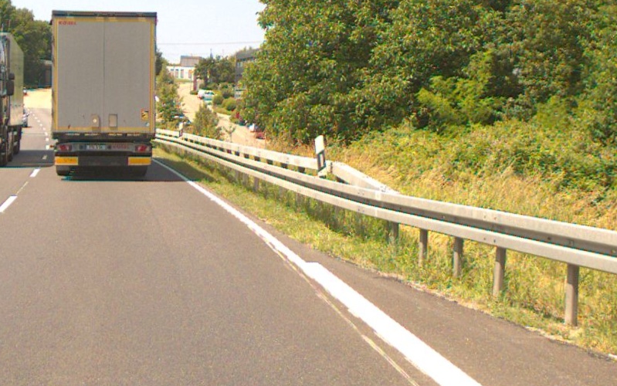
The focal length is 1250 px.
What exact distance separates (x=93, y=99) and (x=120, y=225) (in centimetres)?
1151

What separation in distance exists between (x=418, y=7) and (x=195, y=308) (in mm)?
34308

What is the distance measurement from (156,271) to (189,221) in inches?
230

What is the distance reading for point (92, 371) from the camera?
7808 millimetres

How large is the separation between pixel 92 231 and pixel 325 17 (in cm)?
2893

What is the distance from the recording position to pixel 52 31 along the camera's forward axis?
94.2ft

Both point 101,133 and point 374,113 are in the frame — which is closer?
point 101,133

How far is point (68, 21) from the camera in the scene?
29.2 m

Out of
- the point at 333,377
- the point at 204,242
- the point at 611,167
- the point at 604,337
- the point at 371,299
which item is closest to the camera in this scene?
the point at 333,377

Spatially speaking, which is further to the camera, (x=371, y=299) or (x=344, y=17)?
(x=344, y=17)

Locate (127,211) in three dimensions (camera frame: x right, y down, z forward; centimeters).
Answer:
(-311, 30, 2120)

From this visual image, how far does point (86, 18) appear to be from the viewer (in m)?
29.4

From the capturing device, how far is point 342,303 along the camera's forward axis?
1100cm

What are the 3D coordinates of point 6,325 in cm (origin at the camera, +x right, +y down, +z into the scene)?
(-234, 98, 953)

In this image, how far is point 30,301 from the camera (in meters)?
10.8

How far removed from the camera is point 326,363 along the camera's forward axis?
840 centimetres

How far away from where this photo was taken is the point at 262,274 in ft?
42.7

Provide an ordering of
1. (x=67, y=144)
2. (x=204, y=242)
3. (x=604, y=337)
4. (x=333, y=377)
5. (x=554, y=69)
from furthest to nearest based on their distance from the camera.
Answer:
(x=554, y=69), (x=67, y=144), (x=204, y=242), (x=604, y=337), (x=333, y=377)

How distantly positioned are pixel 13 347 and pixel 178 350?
1.16 metres

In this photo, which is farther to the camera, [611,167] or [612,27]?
[612,27]

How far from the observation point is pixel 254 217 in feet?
65.4

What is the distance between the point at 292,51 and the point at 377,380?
39524 mm

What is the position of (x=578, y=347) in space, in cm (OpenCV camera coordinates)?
(192, 104, 928)
